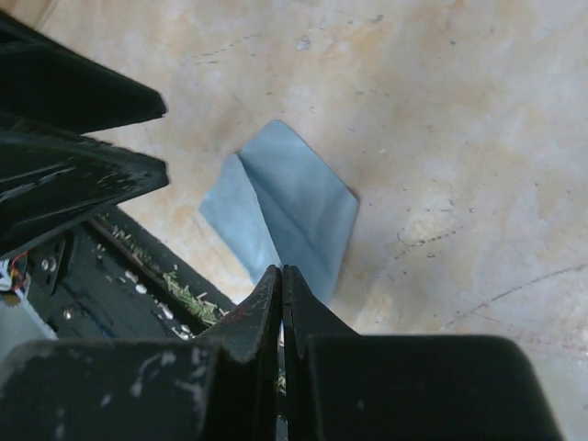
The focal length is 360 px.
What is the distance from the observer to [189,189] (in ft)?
0.844

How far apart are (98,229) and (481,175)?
32.2 centimetres

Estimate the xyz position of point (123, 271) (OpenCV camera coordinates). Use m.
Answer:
(-0.141, 0.040, 0.297)

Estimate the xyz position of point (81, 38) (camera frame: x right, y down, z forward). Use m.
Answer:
(-0.190, -0.166, 0.318)

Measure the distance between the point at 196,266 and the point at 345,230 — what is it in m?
0.119

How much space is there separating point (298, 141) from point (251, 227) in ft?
0.190

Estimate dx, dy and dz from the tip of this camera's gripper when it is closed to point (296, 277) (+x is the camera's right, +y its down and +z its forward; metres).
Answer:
(0.005, -0.001, -0.021)

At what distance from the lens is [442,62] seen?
170 millimetres

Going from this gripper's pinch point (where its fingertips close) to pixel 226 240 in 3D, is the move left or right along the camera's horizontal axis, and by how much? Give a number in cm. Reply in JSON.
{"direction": "left", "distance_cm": 4.1}

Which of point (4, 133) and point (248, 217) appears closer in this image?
point (4, 133)

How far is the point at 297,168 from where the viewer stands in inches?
8.28

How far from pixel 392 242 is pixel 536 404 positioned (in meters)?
0.157

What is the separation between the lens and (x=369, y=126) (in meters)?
0.189

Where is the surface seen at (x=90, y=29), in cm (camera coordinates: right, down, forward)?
(-17.7, -16.9, 31.0)

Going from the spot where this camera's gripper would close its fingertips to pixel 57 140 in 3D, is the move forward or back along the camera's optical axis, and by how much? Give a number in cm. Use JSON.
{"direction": "back", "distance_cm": 2.2}

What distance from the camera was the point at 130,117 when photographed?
19.0 centimetres

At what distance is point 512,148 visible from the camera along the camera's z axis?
157 mm

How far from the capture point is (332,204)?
19.8 cm

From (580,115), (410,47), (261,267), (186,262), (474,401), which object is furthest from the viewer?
(186,262)

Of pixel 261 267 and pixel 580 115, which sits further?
pixel 261 267

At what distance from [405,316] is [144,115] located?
0.173m

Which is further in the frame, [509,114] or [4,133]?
[509,114]

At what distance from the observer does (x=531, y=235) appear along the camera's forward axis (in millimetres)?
154

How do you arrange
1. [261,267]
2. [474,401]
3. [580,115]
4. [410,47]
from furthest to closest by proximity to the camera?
[261,267], [410,47], [580,115], [474,401]

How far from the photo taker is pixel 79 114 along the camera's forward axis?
180 millimetres

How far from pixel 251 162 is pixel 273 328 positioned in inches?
6.18

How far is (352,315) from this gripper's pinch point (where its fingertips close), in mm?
68
